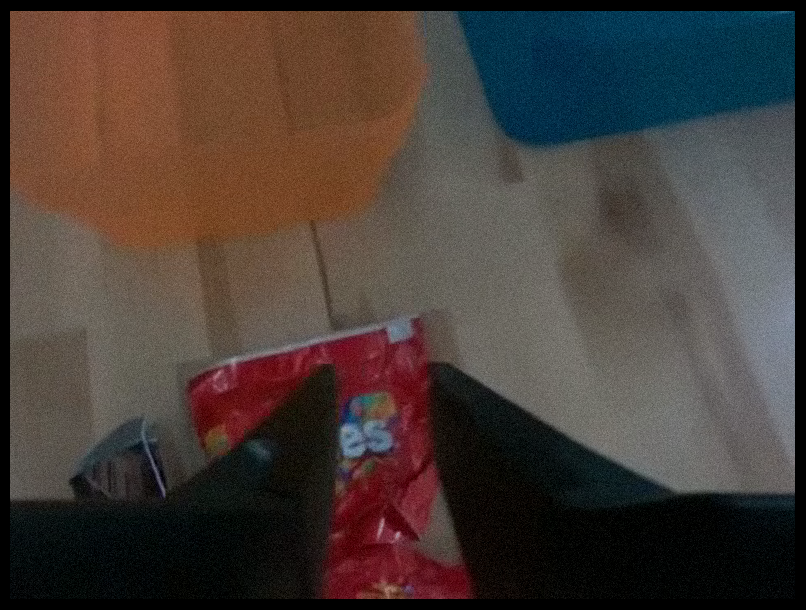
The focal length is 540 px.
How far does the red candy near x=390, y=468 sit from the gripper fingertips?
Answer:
72 millimetres.
